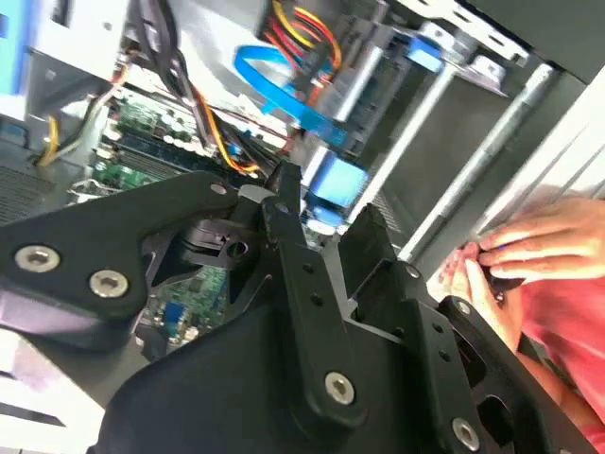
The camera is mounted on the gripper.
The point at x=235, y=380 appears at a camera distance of 2.5 in.
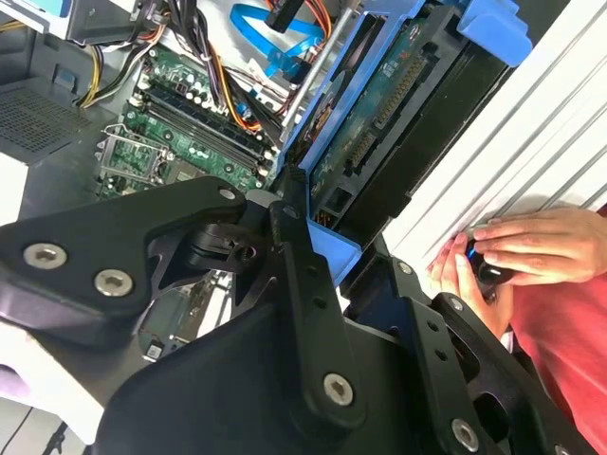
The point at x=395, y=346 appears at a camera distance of 3.5 in.
